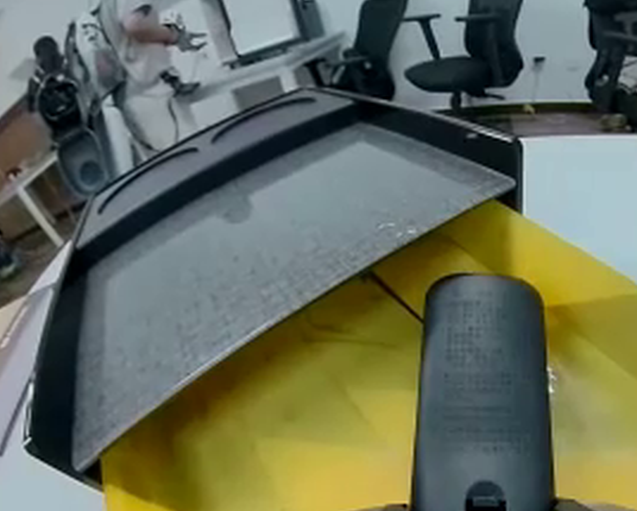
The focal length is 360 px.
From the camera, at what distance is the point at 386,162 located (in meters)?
0.19

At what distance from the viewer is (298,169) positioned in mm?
220

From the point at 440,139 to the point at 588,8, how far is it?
1.80 m

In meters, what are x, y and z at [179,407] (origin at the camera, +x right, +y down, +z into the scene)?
(-0.075, 0.073, 0.186)

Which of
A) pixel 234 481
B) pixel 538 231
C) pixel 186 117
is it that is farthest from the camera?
pixel 186 117

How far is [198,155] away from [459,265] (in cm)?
19.6

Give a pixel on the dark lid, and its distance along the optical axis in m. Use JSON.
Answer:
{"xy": [246, 276], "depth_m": 0.153}

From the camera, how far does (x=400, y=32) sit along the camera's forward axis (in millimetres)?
2326

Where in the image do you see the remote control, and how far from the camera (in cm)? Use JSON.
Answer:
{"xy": [486, 426], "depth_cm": 8.6}

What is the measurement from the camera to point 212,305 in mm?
147

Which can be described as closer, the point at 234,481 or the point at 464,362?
the point at 464,362

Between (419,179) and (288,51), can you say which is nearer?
(419,179)

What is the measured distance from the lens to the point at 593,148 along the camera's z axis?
9.99 inches

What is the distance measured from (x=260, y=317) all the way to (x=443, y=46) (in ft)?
8.89

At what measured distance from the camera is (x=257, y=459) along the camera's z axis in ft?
0.48

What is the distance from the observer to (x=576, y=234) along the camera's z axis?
0.18 m

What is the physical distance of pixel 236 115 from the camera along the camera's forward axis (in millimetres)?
322

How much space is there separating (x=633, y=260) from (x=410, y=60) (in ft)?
8.80

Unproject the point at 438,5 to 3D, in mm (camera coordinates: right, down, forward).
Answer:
(619, -1656, 2131)
